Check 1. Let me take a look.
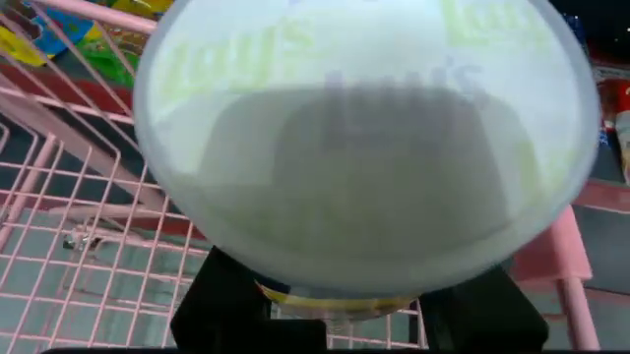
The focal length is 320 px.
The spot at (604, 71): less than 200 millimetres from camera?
No
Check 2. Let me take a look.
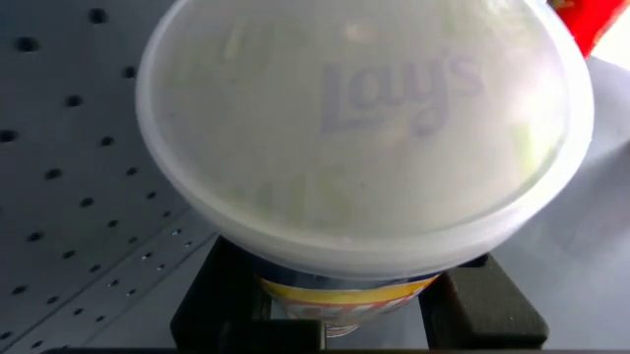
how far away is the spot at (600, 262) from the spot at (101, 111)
356 millimetres
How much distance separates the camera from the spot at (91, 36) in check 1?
372 millimetres
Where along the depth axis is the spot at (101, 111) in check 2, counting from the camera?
158 millimetres
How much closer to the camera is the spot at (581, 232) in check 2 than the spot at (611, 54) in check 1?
274 millimetres
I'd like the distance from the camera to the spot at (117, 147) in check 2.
173 millimetres
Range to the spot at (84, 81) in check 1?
368 millimetres
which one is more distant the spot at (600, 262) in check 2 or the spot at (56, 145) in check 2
The spot at (600, 262) in check 2
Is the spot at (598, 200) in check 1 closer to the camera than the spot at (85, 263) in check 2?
No
